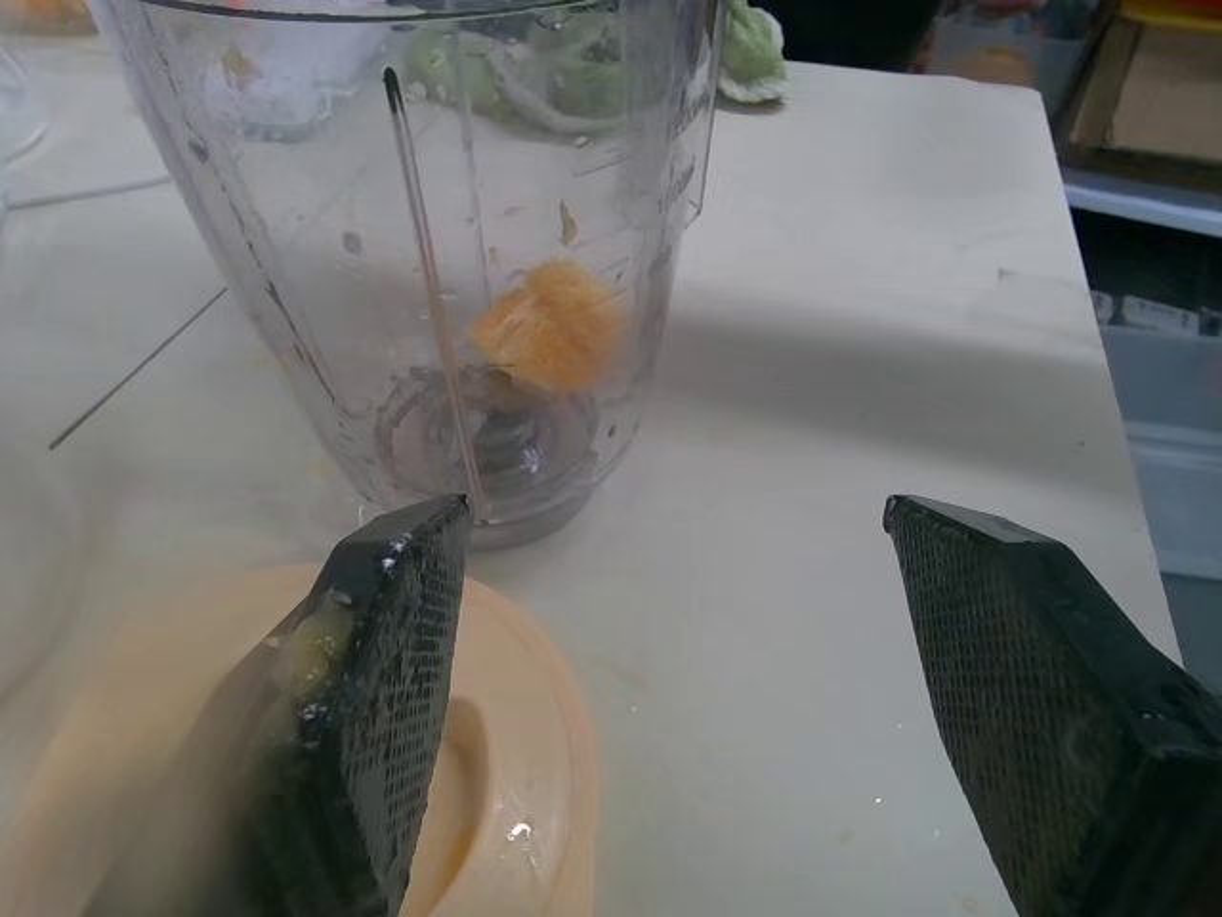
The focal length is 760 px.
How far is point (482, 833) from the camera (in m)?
0.159
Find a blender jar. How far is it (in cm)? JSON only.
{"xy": [503, 348], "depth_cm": 17.0}
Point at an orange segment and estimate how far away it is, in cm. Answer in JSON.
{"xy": [554, 333], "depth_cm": 17.9}
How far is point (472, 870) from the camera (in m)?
0.154
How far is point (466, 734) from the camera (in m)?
0.176
